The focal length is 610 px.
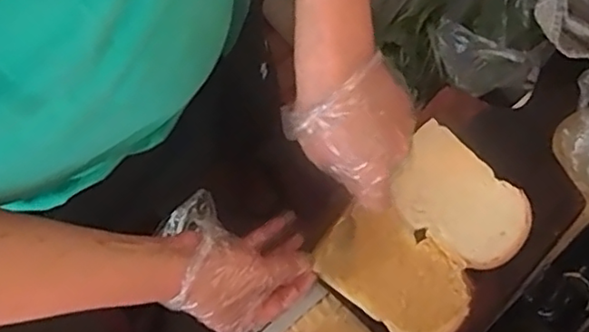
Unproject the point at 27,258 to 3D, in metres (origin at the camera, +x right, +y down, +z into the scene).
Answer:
(-0.171, 0.059, 0.413)

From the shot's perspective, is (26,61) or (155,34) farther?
(155,34)

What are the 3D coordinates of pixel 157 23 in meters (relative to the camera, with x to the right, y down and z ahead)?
(-0.076, -0.080, 0.343)

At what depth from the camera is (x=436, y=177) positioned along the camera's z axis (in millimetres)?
553

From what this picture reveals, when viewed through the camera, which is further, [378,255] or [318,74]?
[378,255]

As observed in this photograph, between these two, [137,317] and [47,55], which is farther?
[137,317]

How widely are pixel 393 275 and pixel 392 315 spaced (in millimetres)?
34

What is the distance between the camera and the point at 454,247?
0.541 m

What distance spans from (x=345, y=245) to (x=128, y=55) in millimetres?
265

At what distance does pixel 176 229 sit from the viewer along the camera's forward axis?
0.533m

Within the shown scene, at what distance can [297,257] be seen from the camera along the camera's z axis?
0.545 meters

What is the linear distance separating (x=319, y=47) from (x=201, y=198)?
0.571ft

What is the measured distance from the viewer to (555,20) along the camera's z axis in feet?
1.705

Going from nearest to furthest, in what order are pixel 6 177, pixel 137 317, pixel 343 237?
pixel 6 177, pixel 343 237, pixel 137 317

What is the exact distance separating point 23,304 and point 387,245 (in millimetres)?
293

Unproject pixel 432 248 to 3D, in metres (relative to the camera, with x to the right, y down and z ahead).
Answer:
(0.125, 0.075, 0.546)

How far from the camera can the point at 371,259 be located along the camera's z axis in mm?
548

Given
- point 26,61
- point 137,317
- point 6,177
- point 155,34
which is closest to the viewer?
point 26,61

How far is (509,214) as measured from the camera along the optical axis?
0.535 meters

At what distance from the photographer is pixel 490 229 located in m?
0.536

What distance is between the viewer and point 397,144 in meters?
0.437

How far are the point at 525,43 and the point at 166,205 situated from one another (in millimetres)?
407

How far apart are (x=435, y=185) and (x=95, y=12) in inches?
13.77
